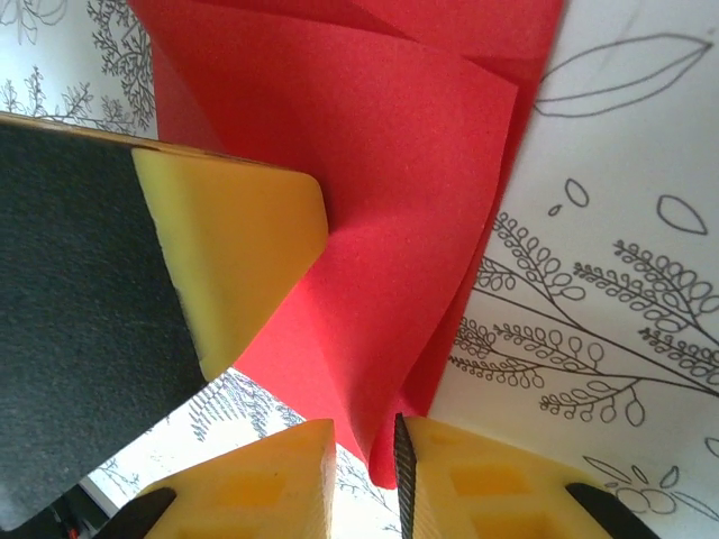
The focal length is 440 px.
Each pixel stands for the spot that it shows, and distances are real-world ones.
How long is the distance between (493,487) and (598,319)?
32mm

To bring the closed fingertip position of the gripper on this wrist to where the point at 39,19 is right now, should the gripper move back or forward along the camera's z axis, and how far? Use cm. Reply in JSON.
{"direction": "forward", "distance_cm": 4.0}

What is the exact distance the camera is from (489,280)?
0.077m

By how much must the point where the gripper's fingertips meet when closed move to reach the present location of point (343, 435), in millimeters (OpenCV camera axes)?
(-6, 9, 24)

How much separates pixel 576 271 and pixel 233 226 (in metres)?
0.053

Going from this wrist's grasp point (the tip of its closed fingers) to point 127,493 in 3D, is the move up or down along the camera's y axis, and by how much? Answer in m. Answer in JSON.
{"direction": "down", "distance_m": 0.102}

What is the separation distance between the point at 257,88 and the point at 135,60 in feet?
0.155

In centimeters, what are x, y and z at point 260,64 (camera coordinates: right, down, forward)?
(-2.1, -4.1, 8.8)

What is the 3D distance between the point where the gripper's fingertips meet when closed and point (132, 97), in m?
0.109

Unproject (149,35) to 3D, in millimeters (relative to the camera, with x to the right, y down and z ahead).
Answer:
(-51, -56, 104)

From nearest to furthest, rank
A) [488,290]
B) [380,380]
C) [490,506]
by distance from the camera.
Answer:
1. [490,506]
2. [488,290]
3. [380,380]

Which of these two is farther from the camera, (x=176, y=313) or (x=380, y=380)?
(x=380, y=380)

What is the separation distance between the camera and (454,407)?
0.092m

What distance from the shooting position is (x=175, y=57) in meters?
0.100

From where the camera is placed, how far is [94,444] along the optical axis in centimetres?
6.2

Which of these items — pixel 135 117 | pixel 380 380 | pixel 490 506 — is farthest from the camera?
pixel 135 117

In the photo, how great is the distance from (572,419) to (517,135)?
0.164ft

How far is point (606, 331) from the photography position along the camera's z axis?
0.225ft

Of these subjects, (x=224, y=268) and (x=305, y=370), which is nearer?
(x=224, y=268)

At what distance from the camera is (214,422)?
161 millimetres

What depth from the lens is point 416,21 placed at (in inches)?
2.68

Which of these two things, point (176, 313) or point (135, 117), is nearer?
point (176, 313)

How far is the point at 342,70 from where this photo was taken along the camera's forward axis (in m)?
0.078

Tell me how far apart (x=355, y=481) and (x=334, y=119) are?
0.096 meters

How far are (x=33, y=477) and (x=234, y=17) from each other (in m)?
0.086

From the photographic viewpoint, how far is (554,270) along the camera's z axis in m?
0.070

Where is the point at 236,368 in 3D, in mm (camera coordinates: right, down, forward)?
(-39, 31, 137)
